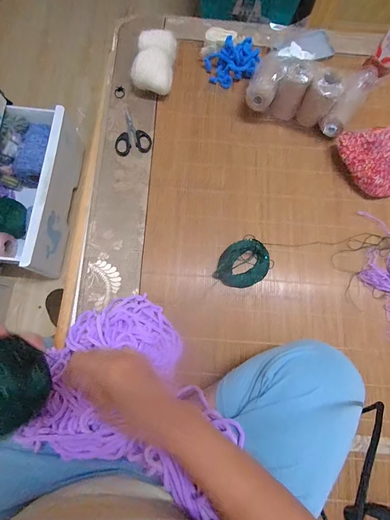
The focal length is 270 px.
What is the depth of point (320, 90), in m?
0.517
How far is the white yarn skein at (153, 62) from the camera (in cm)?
59.1
